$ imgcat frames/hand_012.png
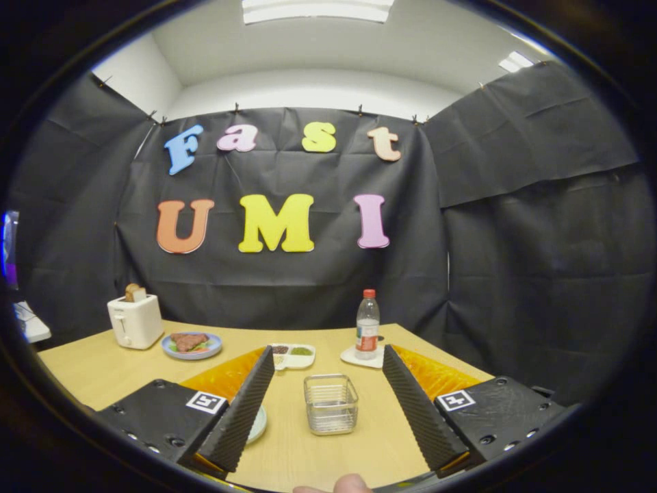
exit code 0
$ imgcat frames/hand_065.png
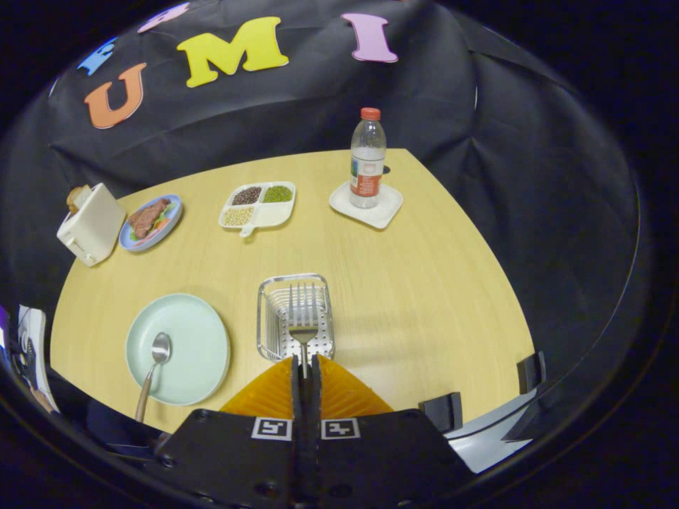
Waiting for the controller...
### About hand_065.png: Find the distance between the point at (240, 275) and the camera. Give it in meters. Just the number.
0.352

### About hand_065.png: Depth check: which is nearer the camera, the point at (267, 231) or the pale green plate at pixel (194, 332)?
pale green plate at pixel (194, 332)

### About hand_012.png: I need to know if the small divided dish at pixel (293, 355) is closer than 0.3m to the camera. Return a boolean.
false

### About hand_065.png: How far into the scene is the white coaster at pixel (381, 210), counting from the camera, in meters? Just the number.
0.445

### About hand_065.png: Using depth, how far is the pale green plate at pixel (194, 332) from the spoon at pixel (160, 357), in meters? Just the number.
0.082

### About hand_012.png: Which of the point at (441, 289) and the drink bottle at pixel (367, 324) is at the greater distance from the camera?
point at (441, 289)

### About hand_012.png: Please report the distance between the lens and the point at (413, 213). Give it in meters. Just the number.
1.076

